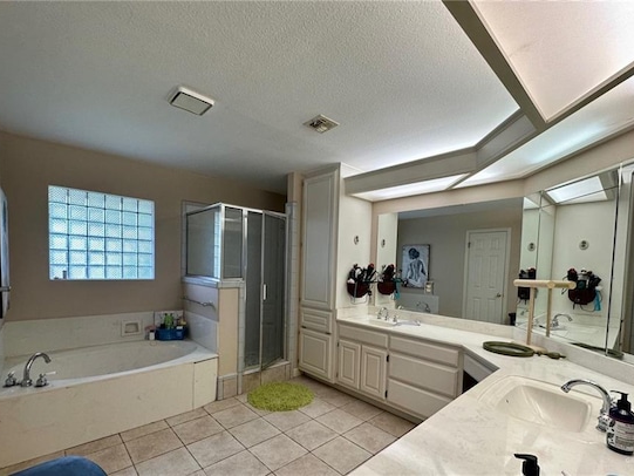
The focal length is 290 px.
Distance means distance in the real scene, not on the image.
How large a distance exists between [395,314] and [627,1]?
2835mm

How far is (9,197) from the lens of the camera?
2595mm

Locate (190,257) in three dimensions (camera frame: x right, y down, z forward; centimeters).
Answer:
(-157, 24, 359)

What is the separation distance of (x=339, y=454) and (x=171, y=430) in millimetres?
1392

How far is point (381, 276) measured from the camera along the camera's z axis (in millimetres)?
3346

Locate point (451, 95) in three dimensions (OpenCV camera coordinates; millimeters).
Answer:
(801, -845, 1705)

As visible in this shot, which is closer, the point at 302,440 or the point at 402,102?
the point at 402,102

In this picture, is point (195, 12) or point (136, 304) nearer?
point (195, 12)

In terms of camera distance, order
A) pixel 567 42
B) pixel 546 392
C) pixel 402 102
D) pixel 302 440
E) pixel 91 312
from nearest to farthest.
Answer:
pixel 567 42, pixel 546 392, pixel 402 102, pixel 302 440, pixel 91 312

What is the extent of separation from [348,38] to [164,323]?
11.1 ft

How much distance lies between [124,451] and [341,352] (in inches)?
77.1

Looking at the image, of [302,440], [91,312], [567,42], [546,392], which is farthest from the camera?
[91,312]

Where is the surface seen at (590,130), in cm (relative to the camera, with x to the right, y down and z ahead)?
(153, -60, 161)

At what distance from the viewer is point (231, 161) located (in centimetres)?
311

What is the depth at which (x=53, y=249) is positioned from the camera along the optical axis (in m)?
2.83

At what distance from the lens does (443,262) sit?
9.68ft

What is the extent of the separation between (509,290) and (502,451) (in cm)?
192

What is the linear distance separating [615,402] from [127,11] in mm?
2508

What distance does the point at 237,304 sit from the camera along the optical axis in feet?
10.1

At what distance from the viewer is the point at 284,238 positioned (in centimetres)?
360

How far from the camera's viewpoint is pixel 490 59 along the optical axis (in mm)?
1145

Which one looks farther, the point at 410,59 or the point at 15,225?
the point at 15,225

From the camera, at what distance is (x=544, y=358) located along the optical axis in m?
1.88
